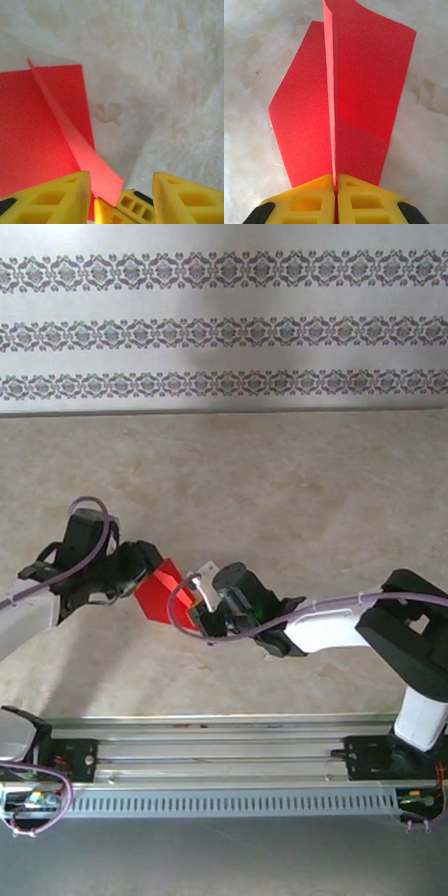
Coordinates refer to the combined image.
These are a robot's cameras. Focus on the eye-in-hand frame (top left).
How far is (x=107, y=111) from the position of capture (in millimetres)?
215

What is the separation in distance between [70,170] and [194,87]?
0.28 meters

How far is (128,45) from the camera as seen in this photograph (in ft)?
0.73

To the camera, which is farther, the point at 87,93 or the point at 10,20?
the point at 87,93

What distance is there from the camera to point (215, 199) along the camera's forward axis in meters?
0.06

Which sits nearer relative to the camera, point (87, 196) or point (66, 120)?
point (87, 196)

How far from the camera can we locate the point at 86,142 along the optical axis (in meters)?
0.20

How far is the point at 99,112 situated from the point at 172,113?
156 mm

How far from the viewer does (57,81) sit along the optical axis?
0.17 m

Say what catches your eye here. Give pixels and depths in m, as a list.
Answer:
- paper (25, 116): 0.158 m

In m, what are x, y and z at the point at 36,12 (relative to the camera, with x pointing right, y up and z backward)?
(-0.062, 0.082, -0.153)

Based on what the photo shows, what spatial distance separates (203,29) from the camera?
345mm

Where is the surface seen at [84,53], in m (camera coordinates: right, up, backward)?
(-0.027, 0.059, -0.186)

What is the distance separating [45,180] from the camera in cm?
17.7

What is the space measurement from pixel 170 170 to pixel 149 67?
197 mm

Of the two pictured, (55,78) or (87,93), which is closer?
(55,78)

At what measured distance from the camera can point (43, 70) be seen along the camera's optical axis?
0.531 feet

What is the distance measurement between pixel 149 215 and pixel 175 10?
0.28 metres
